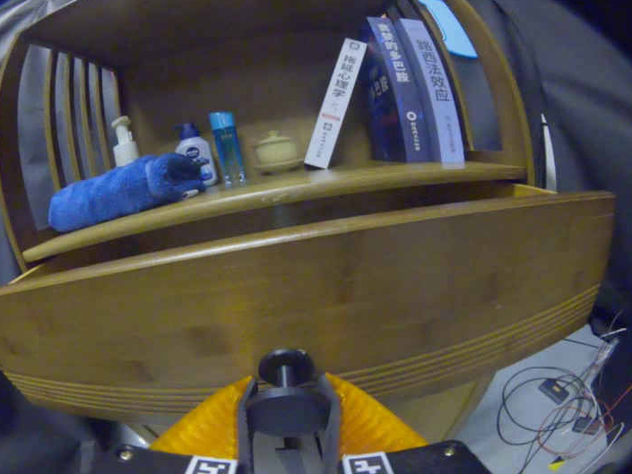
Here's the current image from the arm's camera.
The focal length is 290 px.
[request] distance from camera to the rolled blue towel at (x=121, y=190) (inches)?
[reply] About 10 in.
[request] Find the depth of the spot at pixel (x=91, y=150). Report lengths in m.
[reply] About 0.34 m.
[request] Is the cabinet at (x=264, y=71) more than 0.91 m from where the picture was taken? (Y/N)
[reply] N.
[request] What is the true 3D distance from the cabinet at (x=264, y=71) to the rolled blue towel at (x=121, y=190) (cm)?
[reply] About 42 cm.
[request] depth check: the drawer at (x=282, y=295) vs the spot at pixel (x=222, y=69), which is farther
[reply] The spot at pixel (x=222, y=69).
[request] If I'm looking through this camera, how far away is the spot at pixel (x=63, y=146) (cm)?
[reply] About 28 cm.
